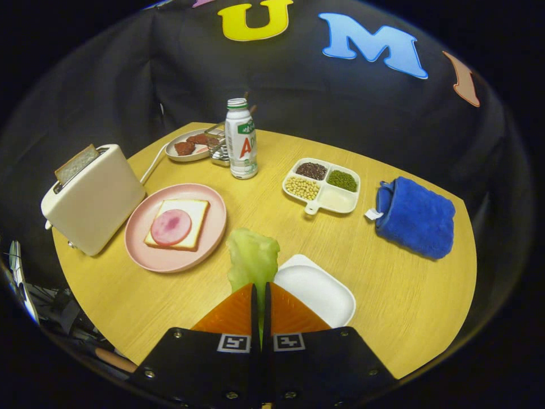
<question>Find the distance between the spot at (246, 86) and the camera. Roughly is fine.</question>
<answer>58 cm</answer>
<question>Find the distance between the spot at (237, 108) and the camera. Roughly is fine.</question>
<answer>29 cm</answer>
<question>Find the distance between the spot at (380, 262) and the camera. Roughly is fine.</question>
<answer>26 cm</answer>
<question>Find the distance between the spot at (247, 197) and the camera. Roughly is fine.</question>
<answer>38 cm</answer>
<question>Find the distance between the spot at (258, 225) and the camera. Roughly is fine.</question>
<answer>32 cm</answer>
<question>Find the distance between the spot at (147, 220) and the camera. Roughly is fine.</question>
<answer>31 cm</answer>
